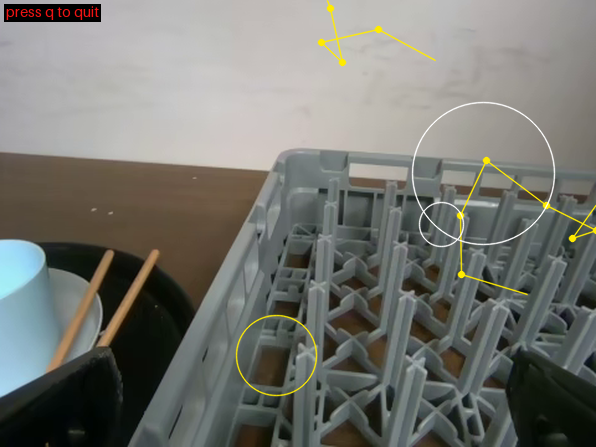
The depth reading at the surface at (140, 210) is 519 mm.
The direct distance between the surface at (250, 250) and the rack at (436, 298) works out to 186 mm.
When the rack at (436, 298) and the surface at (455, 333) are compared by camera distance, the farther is the rack at (436, 298).
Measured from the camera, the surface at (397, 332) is 246 mm away.
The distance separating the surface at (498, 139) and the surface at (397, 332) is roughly 442 mm.
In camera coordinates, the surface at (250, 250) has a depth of 269 mm.
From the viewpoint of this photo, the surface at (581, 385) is 72 mm away.
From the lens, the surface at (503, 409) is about 243 mm away.
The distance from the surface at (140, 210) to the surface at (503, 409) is 447 mm.
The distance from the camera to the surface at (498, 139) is 574 mm.
